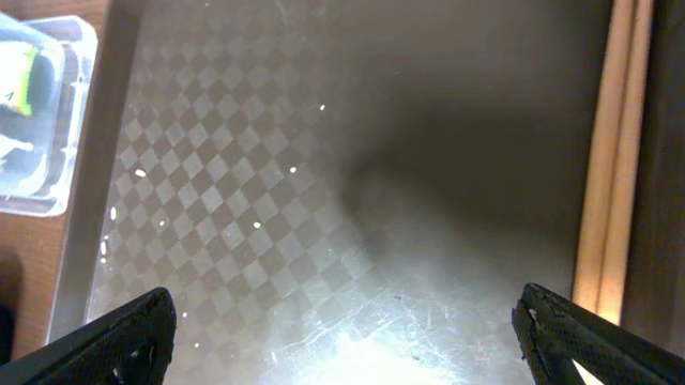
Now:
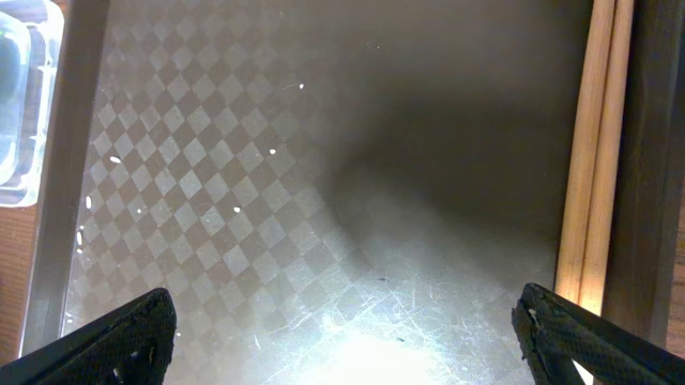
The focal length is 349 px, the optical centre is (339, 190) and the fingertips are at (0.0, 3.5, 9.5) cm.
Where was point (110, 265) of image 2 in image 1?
[132, 276]
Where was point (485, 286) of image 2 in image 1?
[501, 307]
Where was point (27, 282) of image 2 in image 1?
[53, 290]
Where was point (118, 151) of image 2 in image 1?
[143, 165]
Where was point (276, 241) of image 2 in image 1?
[295, 257]
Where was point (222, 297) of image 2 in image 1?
[240, 310]
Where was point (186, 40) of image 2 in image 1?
[212, 60]
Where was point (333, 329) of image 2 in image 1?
[349, 345]
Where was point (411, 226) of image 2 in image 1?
[427, 245]
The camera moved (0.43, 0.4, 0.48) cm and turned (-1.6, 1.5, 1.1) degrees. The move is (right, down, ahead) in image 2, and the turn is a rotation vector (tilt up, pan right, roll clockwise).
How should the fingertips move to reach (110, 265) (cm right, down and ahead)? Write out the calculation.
Same point in image 1: (132, 276)
Lens distortion: small
Without the rotation = (132, 276) rotated by (1.6, -1.5, -1.1) degrees = (123, 271)
Shift in x = 123 − 110 = 13 px
Pixels from centre = 123 − 339 = -216 px
Depth = (focal length × move right − pixels from centre × move ahead) ÷ shift = (349 × 0.43 − (-216) × 0.48) ÷ 13 = (150.07 − (-103.68)) ÷ 13 = 253.75 ÷ 13 = 19.5 cm
Right of the camera ≈ -12.9 cm
Down from the camera ≈ 4.3 cm
Offset = (right, down, depth) − fingertips = (-12.9, 4.3, 19.5) − (0.0, 3.5, 9.5) = (-12.9, 0.8, 10.0) cm
Is that point where the fingertips would close? no
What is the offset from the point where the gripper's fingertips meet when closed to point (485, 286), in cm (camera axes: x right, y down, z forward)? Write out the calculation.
Same point in image 1: (501, 307)
Lens distortion: small
Without the rotation = (501, 307) rotated by (1.6, -1.5, -1.1) degrees = (491, 292)
Shift in x = 491 − 485 = 6 px, too small to triangulate
Depth by eye ≈ 14.0 cm
Right of the camera = (x − centre x) × depth ÷ focal length = (485 − 339) × 14.0 ÷ 349 = 5.9 cm
Down from the camera = (y − centre y) × depth ÷ focal length = (286 − 190) × 14.0 ÷ 349 = 3.9 cm
Offset = (right, down, depth) − fingertips = (5.9, 3.9, 14.0) − (0.0, 3.5, 9.5) = (5.9, 0.4, 4.5) cm
Is that point where the fingertips would close? no
